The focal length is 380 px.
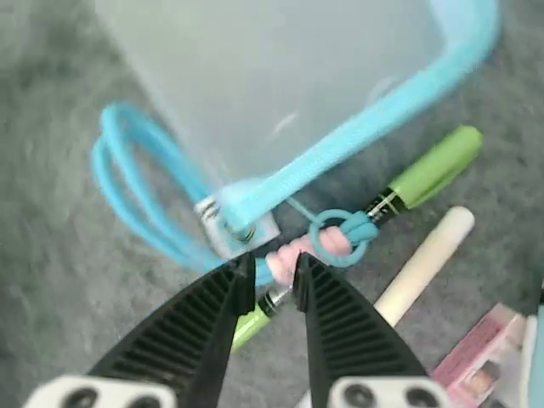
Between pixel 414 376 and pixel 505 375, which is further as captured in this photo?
pixel 505 375

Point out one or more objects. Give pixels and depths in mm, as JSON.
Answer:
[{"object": "pink packet", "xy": [480, 348], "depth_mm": 167}, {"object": "white stick", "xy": [425, 255], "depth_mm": 166}]

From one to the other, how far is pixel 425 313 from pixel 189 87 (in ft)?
0.48

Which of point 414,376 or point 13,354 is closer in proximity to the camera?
point 414,376

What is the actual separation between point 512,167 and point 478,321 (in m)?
0.07

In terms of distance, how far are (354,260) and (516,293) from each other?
0.261ft

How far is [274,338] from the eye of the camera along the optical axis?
17.8 cm

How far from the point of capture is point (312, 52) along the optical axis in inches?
6.43

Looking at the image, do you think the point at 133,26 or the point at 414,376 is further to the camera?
the point at 133,26

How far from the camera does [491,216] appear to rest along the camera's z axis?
17.1 cm

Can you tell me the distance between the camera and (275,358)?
179 millimetres

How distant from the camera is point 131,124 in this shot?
0.522ft

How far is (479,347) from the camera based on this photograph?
0.550 feet

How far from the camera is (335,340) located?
0.306 feet

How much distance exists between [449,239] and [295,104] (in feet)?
0.29

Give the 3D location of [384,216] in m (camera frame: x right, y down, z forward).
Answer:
(0.044, 0.005, 0.159)

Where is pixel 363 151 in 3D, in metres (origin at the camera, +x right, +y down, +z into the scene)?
(0.037, -0.023, 0.169)

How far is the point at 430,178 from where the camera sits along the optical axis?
0.514ft
